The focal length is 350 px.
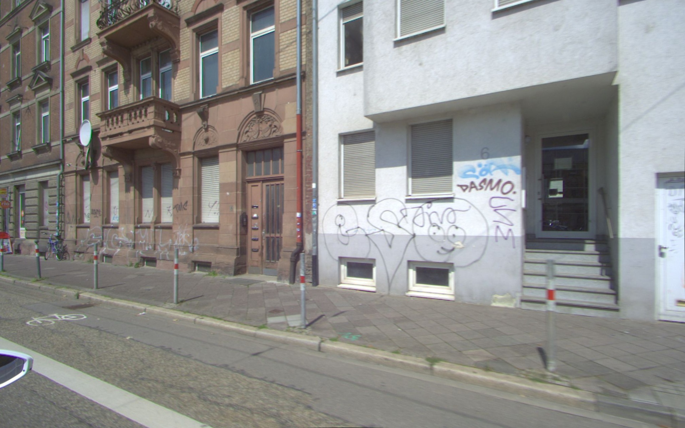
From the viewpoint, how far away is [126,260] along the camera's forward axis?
1203cm

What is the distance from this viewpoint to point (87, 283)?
8778 mm

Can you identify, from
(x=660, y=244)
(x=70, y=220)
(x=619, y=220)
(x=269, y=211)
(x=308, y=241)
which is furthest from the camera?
(x=70, y=220)

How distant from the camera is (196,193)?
34.5 ft

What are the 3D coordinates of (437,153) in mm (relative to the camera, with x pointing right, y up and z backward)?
(1858, 1254, -6839)

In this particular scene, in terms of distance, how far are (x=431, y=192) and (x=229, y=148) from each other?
18.9 ft

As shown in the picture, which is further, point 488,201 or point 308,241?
point 308,241

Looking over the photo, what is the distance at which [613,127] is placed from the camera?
19.8 feet

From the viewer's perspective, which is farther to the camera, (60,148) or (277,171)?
(60,148)

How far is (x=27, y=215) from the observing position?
658 inches

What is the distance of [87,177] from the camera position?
14426 millimetres

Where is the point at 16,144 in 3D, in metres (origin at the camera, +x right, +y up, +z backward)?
(-16.62, 3.71, -17.82)

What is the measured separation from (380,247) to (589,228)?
5384 mm

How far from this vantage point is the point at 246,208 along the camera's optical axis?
382 inches

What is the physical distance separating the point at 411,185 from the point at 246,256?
201 inches

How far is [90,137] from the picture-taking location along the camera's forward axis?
1327 cm

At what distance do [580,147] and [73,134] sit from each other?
1834cm

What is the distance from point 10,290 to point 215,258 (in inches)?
185

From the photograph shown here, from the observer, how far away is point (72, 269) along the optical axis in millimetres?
11283

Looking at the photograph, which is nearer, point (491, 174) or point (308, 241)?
point (491, 174)

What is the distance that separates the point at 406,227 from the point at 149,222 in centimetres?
943

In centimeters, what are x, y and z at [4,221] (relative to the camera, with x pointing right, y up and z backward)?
(-1791, -3, -1850)

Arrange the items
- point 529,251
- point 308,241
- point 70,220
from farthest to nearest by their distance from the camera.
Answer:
point 70,220 → point 308,241 → point 529,251
